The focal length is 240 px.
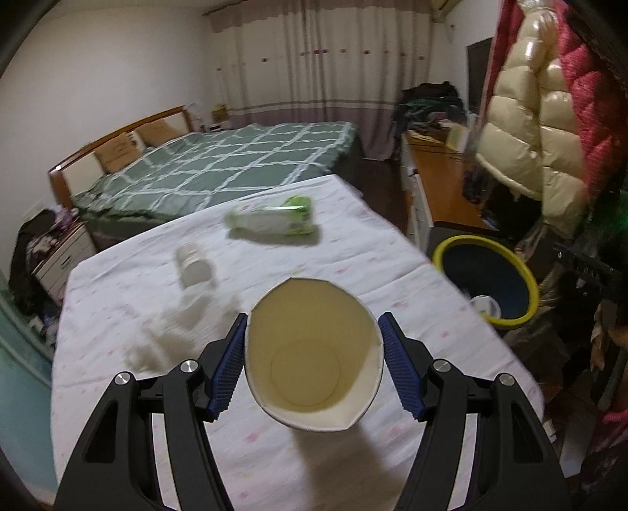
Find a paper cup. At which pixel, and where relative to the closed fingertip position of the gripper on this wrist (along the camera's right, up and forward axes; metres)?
[314, 356], offset (0.001, -0.019, -0.004)

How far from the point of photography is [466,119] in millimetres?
1492

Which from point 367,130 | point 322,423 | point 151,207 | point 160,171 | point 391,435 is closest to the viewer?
point 322,423

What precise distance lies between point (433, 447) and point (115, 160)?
2.553 meters

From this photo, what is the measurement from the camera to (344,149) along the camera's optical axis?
1416 millimetres

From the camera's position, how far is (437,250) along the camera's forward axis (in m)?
0.413

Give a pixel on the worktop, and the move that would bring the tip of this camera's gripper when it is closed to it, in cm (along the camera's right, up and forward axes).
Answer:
(392, 252), offset (11.9, 4.5, 21.1)

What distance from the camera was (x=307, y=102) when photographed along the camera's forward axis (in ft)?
8.575

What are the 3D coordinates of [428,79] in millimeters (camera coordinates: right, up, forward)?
(1431, 2204, 2080)

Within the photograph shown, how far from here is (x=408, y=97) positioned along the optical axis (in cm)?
195.6

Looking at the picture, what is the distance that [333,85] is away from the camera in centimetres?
240.5

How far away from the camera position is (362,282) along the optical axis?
0.991ft

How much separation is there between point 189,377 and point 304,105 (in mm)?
3273

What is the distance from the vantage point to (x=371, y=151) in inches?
110.23

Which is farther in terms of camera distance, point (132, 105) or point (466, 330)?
point (132, 105)

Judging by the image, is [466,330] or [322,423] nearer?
[322,423]

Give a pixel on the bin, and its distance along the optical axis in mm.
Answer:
(486, 275), 446 mm

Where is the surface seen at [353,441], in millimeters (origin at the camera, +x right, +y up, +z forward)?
(35, -154, 160)

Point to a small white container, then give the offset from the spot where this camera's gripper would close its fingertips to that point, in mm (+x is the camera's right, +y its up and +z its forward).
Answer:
(192, 265), offset (-154, 26, 155)

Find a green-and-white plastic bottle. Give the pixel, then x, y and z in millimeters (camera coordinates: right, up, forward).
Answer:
[274, 216], at (-57, 65, 366)

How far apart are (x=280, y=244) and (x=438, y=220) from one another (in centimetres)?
59.5

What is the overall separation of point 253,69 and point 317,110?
3.569 feet
